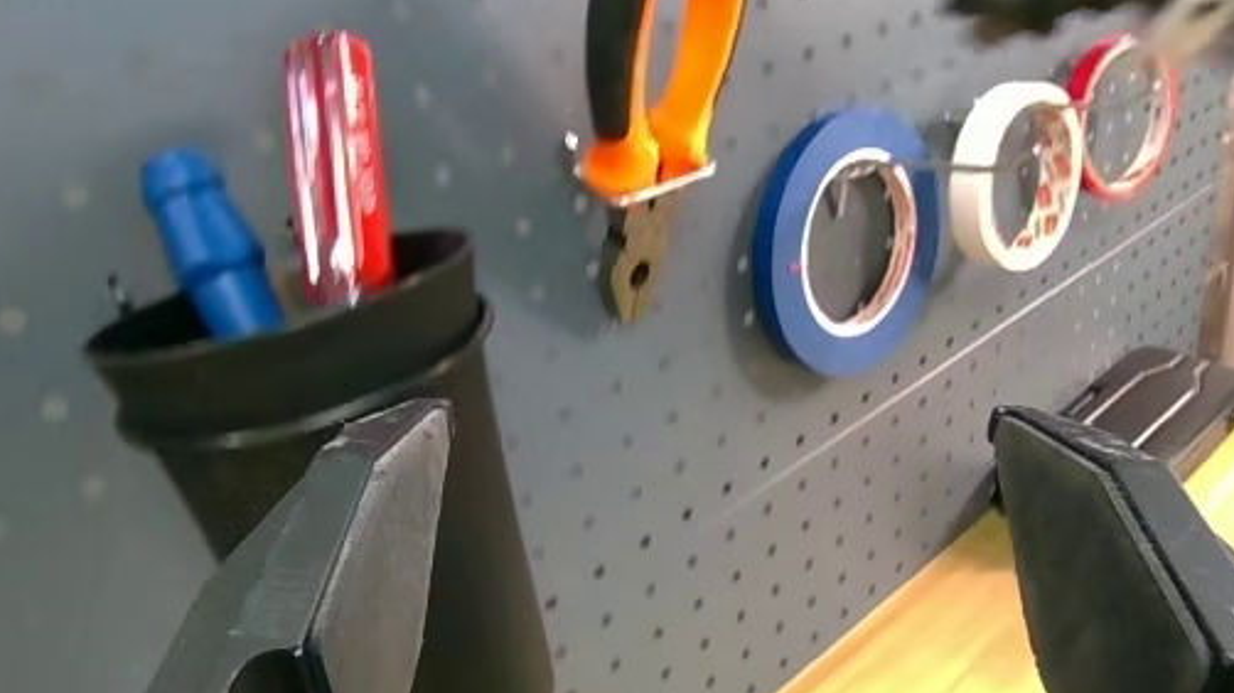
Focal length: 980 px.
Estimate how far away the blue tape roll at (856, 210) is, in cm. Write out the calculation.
Physical size ≈ 11.6 cm
Edges: (809, 368), (886, 111)
Size in pixels = √((886 − 809)² + (368 − 111)²) = 268 px
Distance = focal length × physical size ÷ size in pixels = 980 × 11.6 ÷ 268 = 42.4 cm
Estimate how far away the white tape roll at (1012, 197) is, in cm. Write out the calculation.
Physical size ≈ 8.6 cm
Edges: (1002, 267), (1029, 82)
Size in pixels = √((1029 − 1002)² + (267 − 82)²) = 187 px
Distance = focal length × physical size ÷ size in pixels = 980 × 8.6 ÷ 187 = 45.1 cm
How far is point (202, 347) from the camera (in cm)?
17.8
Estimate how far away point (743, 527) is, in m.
0.44
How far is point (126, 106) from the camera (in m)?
0.24
